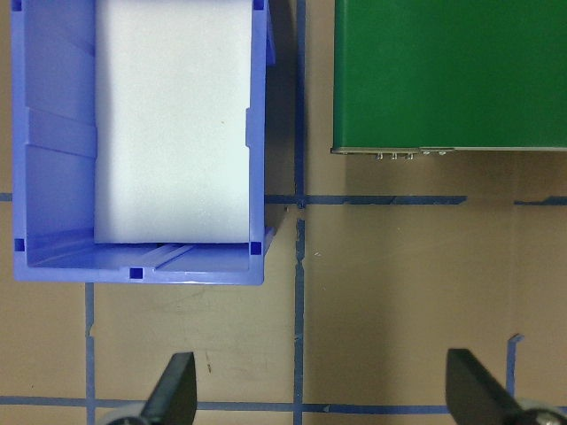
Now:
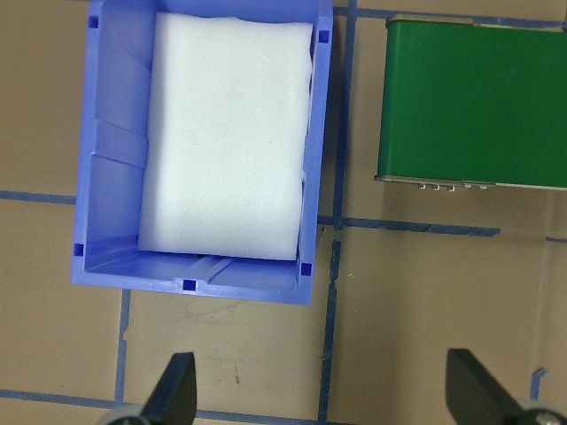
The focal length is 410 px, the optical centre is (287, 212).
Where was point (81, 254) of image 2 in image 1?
[22, 249]
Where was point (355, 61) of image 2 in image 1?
[307, 33]
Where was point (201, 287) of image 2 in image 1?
[148, 274]
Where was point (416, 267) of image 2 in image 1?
[384, 241]
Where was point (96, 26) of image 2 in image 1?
[19, 8]
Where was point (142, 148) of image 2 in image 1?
[89, 137]
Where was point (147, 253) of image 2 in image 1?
[105, 246]
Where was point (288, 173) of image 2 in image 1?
[243, 153]
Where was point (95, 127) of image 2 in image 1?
[27, 115]
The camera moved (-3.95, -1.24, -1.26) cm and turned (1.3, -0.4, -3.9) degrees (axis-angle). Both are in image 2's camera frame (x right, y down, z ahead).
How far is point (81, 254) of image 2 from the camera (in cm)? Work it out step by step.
Match in image 1: (22, 249)
Lens distortion: small
Without the rotation = (22, 249) rotated by (-1.3, 0.4, 3.9) degrees = (23, 240)
Parallax in x = 23 - 81 = -58 px
Pixels from centre = 23 - 287 = -264 px
Depth = (focal length × move right - pixels from centre × move ahead) / parallax = (410 × (-3.95) - (-264) × (-1.26)) / (-58) = (-1619.5 - 332.64) / (-58) = -1952.14 / (-58) = 33.7 cm
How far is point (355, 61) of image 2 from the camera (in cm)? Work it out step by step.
Match in image 1: (307, 33)
Lens distortion: small
Without the rotation = (307, 33) rotated by (-1.3, 0.4, 3.9) degrees = (321, 46)
Parallax in x = 321 - 355 = -34 px
Pixels from centre = 321 - 287 = 34 px
Depth = (focal length × move right - pixels from centre × move ahead) / parallax = (410 × (-3.95) - 34 × (-1.26)) / (-34) = (-1619.5 - (-42.84)) / (-34) = -1576.66 / (-34) = 46.4 cm
